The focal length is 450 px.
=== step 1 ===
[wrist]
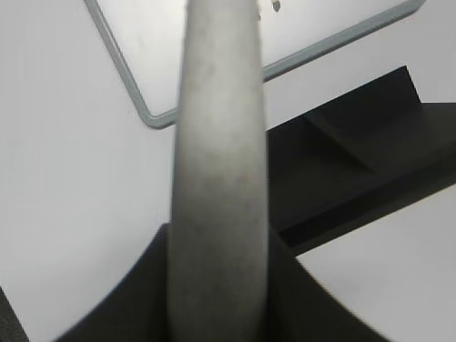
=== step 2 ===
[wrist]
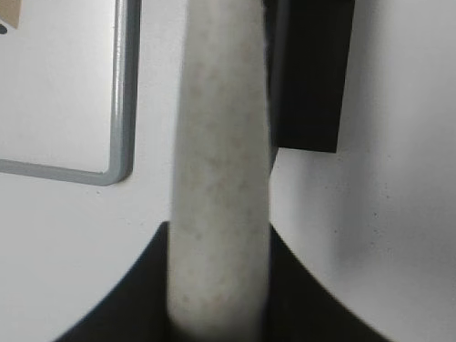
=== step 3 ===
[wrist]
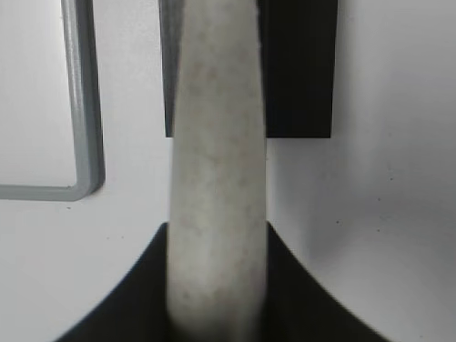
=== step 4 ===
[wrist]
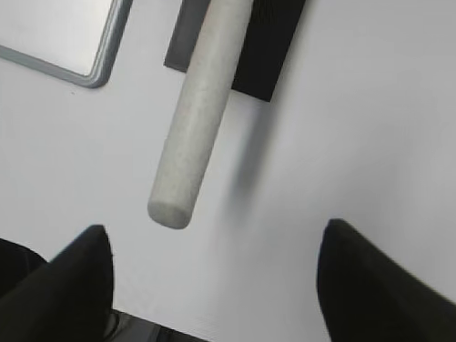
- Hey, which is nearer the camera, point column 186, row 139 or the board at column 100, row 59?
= point column 186, row 139
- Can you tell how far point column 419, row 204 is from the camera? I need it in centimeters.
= 32.2
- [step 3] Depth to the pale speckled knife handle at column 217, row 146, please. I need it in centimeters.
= 7.4
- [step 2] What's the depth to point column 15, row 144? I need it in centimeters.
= 25.6
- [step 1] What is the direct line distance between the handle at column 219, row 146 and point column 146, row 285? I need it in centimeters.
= 3.2
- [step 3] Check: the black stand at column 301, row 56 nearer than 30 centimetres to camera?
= yes
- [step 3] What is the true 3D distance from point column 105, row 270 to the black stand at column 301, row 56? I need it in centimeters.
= 15.0
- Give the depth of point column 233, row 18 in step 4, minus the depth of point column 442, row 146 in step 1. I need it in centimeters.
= -4.8
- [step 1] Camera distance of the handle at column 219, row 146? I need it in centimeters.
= 7.6
